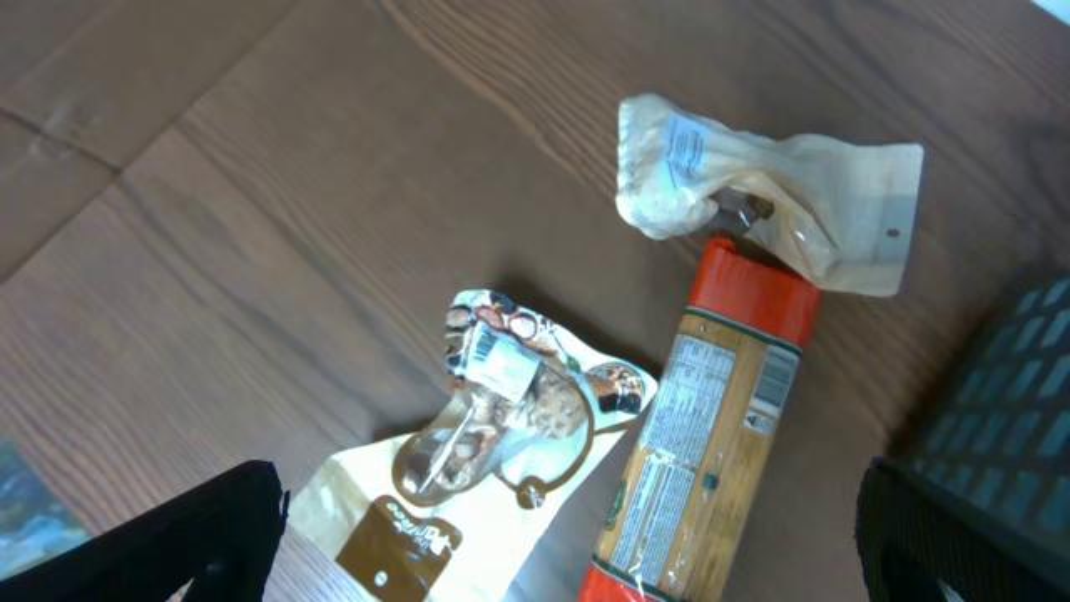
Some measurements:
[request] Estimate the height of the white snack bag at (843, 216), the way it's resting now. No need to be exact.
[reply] Its top is 6 centimeters up.
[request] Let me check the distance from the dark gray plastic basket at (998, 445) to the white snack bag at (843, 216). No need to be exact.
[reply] They're about 17 centimeters apart.
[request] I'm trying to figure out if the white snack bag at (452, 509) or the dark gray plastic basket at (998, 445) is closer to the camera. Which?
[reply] The dark gray plastic basket is closest.
